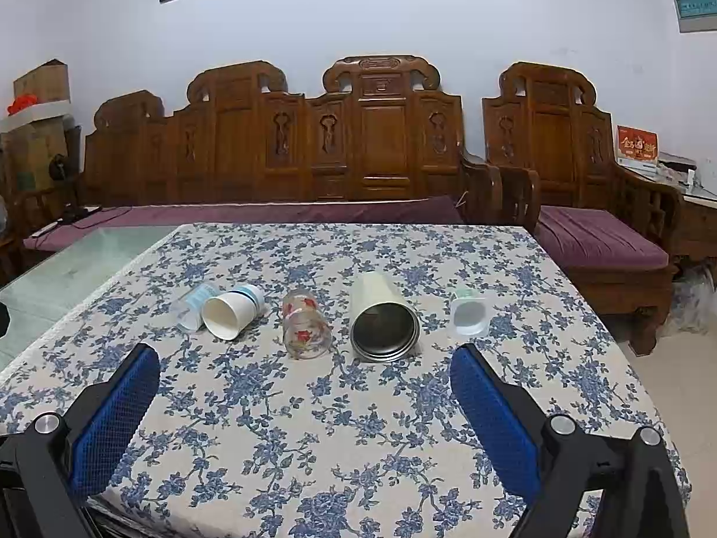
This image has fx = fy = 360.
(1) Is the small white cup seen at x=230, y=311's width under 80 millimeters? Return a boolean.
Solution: true
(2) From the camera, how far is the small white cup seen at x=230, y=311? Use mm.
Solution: 505
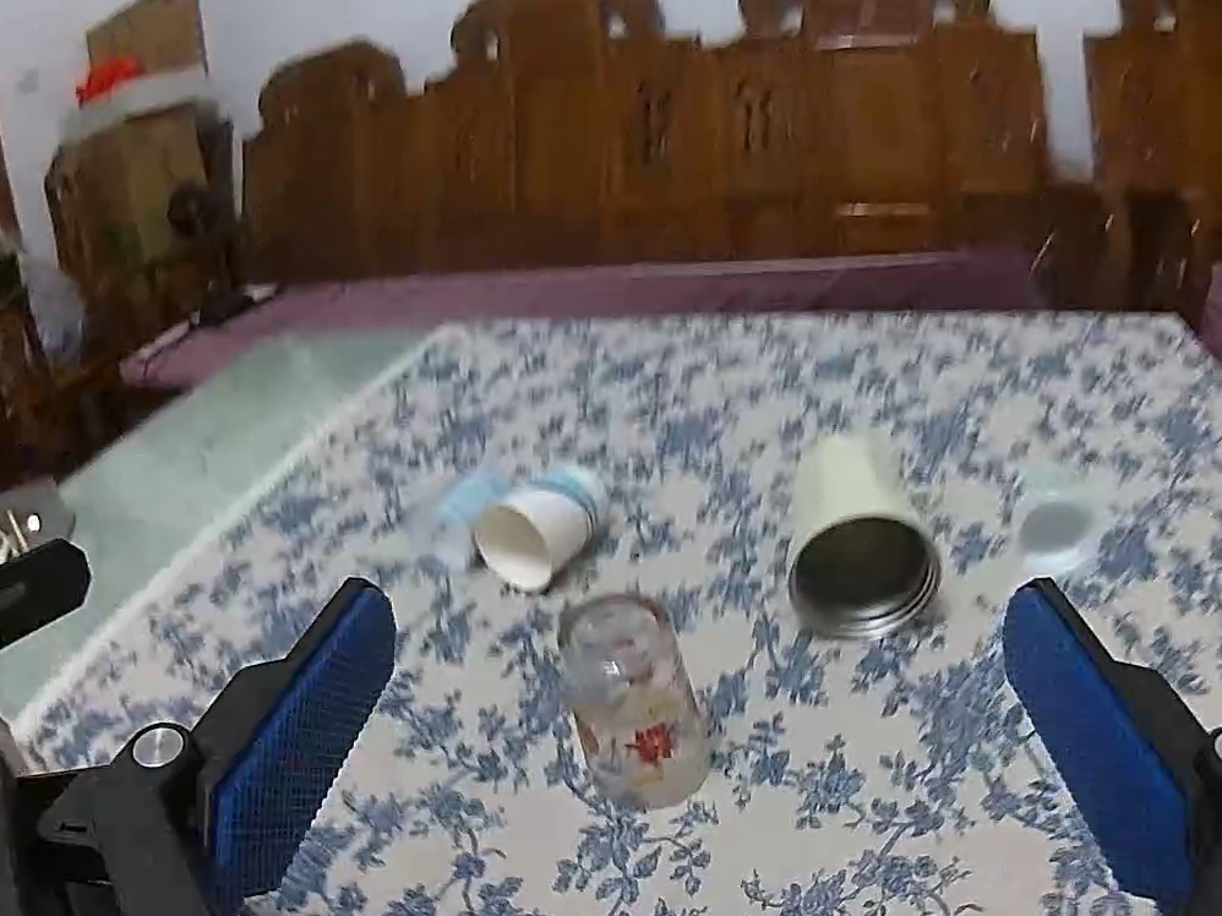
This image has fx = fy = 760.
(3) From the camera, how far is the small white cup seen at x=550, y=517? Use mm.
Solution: 499
